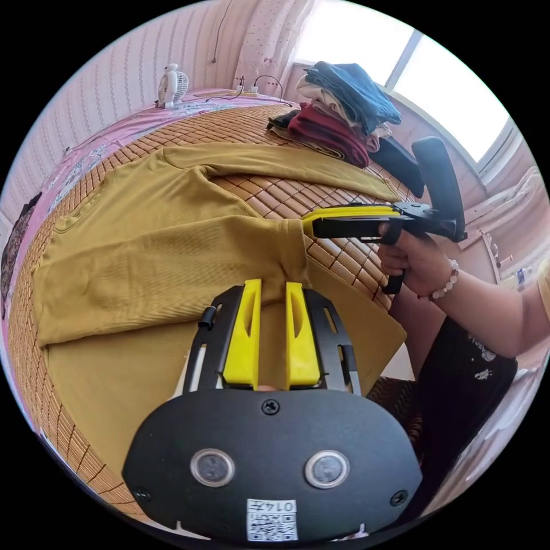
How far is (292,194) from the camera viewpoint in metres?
0.26

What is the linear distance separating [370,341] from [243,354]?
17.3 cm

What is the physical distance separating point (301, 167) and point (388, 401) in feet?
1.82

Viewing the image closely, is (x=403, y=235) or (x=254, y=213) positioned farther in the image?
(x=254, y=213)

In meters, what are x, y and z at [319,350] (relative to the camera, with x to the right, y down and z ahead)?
(0.021, 0.034, 0.072)

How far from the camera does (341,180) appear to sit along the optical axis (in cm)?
30.2

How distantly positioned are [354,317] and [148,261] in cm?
25.5

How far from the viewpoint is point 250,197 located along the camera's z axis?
237 millimetres

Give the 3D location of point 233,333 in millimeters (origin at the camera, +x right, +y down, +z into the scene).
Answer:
(-22, 28, 79)

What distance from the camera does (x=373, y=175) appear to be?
0.36 meters

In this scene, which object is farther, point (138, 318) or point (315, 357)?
point (138, 318)

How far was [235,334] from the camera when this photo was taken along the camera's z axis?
78mm

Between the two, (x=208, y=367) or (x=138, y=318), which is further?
(x=138, y=318)

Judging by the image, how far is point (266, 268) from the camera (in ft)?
0.56

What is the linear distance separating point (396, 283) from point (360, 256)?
72 millimetres

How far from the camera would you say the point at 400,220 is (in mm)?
123

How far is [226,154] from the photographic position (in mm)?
275

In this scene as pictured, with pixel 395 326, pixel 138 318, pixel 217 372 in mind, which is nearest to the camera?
pixel 217 372

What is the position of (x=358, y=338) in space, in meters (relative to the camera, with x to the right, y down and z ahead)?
(0.099, 0.070, 0.172)

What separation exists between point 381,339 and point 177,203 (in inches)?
13.98

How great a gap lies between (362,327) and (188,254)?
0.22 metres

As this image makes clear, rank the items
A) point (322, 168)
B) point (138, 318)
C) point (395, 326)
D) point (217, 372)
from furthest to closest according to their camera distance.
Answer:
point (322, 168), point (395, 326), point (138, 318), point (217, 372)

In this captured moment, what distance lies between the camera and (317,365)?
6.6cm
